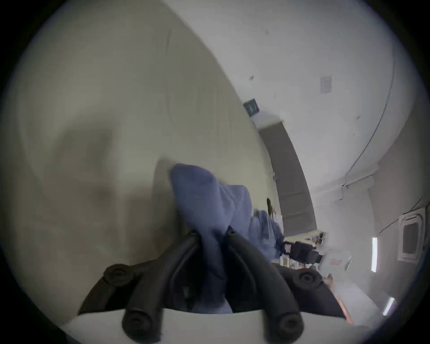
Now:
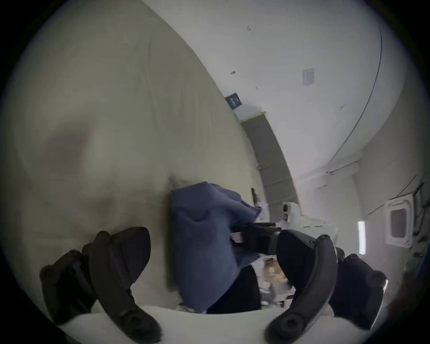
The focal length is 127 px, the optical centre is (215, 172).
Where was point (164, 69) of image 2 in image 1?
[180, 68]
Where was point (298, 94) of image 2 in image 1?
[316, 103]
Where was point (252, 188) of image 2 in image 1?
[268, 198]
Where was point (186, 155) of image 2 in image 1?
[199, 156]
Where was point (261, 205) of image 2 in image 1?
[275, 217]
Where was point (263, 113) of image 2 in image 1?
[280, 122]
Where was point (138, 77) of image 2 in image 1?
[152, 72]
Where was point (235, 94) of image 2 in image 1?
[253, 100]
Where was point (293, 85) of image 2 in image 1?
[311, 93]
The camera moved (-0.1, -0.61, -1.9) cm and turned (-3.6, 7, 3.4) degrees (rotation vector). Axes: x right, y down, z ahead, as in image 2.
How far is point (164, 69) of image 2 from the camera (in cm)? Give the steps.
Same point in image 1: (180, 68)
Lens distortion: too large to triangulate
Depth: about 19.2 cm
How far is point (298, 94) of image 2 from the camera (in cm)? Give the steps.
Same point in image 1: (316, 103)
Lens distortion: too large to triangulate
Depth: about 108.5 cm
